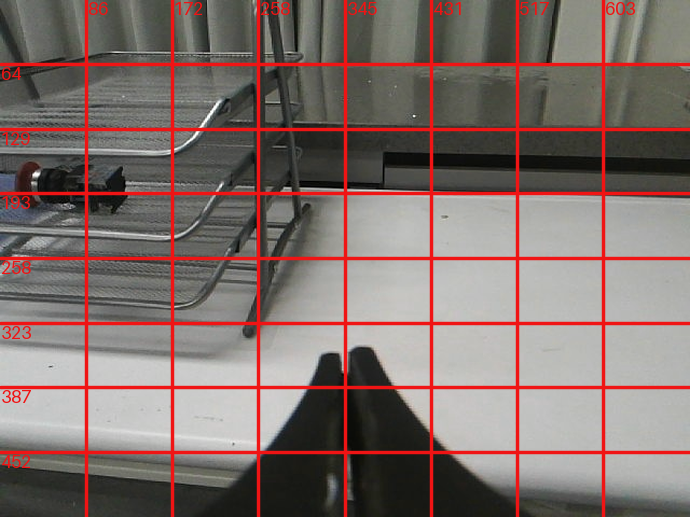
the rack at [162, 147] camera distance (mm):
384
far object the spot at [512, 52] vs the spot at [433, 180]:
spot at [512, 52]
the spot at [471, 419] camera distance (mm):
362
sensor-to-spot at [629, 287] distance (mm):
513
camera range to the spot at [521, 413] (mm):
368
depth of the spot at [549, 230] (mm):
630
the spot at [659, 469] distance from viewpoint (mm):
325
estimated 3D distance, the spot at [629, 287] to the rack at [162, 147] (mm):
439
